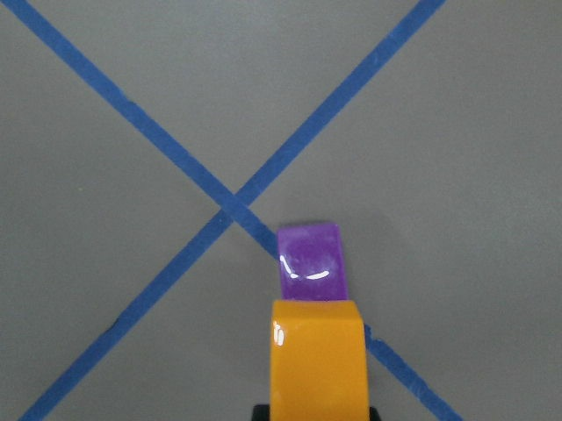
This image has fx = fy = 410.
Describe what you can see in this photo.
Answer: A plain grey surface is crossed by two blue lines that form an X. A shiny purple block lies near the crossing, and an orange block-like object reaches up from the bottom edge in front of it. Small dark parts show beside the orange object at the very bottom.
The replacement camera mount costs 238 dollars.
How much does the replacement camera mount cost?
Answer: The replacement camera mount costs 238 dollars.
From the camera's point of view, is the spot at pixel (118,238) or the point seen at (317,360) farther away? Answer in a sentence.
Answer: It would be the spot at pixel (118,238).
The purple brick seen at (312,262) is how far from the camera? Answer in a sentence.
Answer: I'd estimate 19.5 centimetres.
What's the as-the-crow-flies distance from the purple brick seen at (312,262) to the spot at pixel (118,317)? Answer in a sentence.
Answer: The distance is about 11.4 centimetres.
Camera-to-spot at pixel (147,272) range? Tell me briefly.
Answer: Close to 22.3 centimetres.
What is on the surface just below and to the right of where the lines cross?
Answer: A purple block
